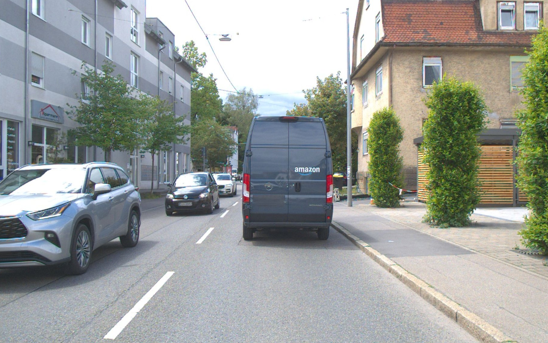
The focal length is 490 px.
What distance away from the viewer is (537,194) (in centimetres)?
790

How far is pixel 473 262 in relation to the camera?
7.79 meters

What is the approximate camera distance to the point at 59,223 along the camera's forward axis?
7162mm

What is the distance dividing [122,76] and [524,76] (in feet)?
86.7

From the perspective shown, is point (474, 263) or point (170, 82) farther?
point (170, 82)

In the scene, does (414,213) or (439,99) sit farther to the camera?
(414,213)

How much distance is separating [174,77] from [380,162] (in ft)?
88.4

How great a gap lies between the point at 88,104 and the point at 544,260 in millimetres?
23750

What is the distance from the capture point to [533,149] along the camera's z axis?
7885 mm

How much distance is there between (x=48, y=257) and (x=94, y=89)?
697 inches

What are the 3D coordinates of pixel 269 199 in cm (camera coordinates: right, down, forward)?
(-9, 57, 1039)

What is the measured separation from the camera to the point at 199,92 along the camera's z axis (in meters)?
70.9

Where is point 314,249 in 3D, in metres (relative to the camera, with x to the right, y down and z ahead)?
(0.84, 1.55, 10.13)

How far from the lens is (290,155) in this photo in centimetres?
1046

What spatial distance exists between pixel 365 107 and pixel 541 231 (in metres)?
25.5

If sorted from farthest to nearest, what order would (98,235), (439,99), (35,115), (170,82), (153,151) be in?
1. (170,82)
2. (153,151)
3. (35,115)
4. (439,99)
5. (98,235)

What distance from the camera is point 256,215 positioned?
10.4m

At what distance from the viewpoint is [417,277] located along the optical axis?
6.86 meters

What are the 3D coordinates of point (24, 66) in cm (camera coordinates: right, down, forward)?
(-1019, -408, 2010)

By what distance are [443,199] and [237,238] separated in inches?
209

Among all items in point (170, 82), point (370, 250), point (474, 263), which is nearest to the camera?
point (474, 263)

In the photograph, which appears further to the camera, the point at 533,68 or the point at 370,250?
the point at 370,250

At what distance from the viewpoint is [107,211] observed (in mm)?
8622
